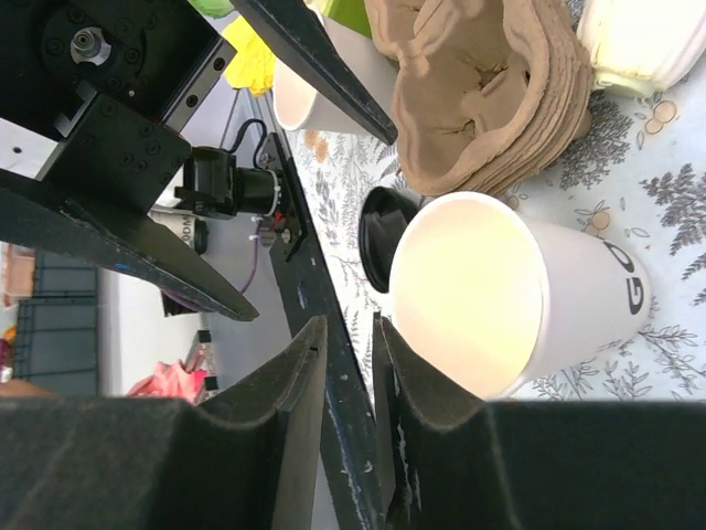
From the tips of the fingers, how far forward along the approach axis is the black lid seen at <388, 212>?
Options: 189 mm | 94 mm | 381 mm
189 mm

how far forward along the gripper's pointing direction is the brown pulp cup carrier relative to the finger tips
Options: 173 mm | 40 mm | 19 mm | 83 mm
173 mm

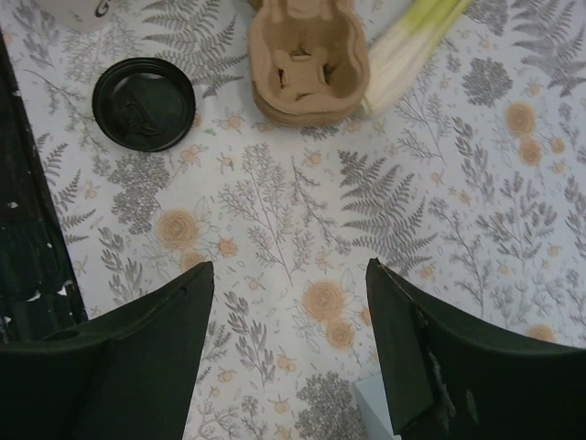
From the tips of the fingers, how far forward along the approach axis is the brown pulp cup carrier?
Options: 146 mm | 77 mm | 279 mm
279 mm

how far forward along the gripper's pointing direction is the black round lid relative to the finger tips
Options: 239 mm | 135 mm
239 mm

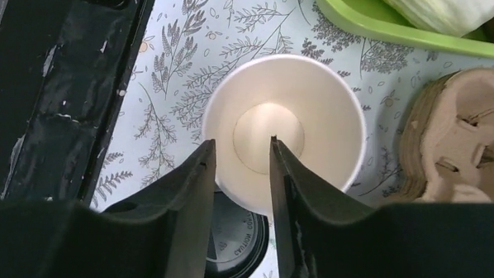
From the tips of the fingers, how far forward along the approach axis is the brown pulp cup carrier?
Options: 76 mm | 255 mm | 139 mm
76 mm

how far forward along the gripper's pointing direction is the black round lid seen at <239, 240> relative to the finger tips
9 mm

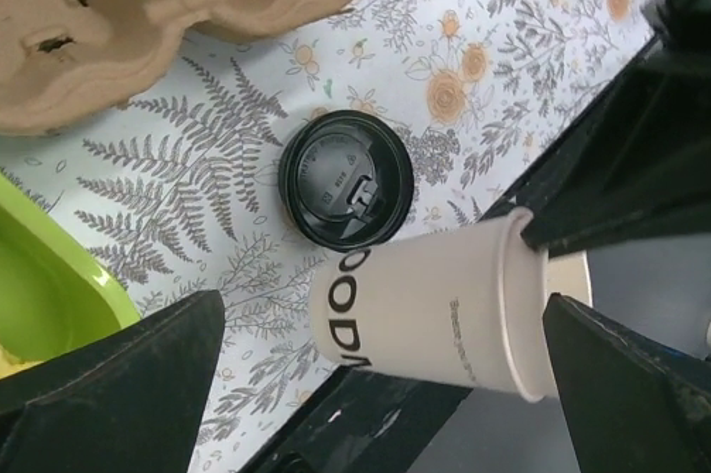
From the tips of the fingers, how far forward along the approach axis is the green tray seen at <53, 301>?
Options: 196 mm | 119 mm | 72 mm | 324 mm
72 mm

how far forward along the gripper's pointing direction is the black round lid relative to the finger tips
Options: 91 mm | 826 mm | 189 mm | 396 mm
189 mm

